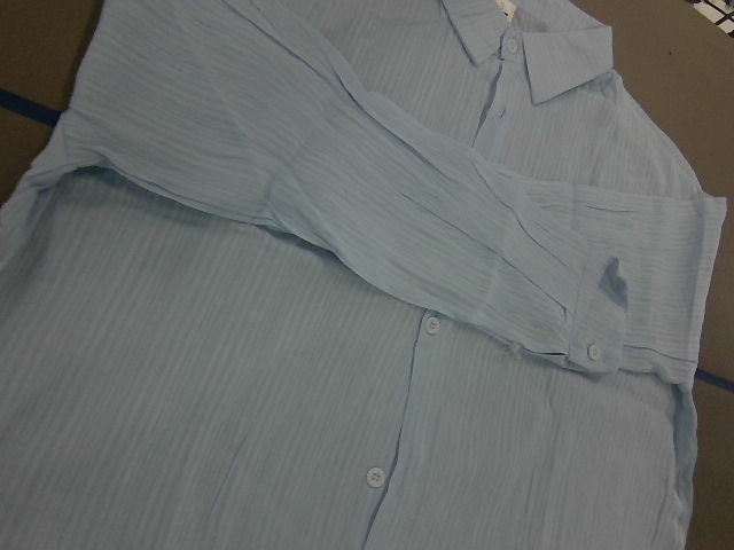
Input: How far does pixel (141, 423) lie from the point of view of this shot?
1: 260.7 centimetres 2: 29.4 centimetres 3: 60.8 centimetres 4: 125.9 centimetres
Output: 2
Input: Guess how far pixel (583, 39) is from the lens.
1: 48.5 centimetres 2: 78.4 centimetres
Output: 1
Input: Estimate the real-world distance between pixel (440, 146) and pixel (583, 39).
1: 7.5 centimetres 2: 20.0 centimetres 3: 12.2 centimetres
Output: 2
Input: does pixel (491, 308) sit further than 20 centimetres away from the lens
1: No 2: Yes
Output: 2
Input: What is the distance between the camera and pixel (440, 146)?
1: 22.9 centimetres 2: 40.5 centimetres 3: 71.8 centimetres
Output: 2
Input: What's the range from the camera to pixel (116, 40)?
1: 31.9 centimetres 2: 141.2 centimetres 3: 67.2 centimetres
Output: 1
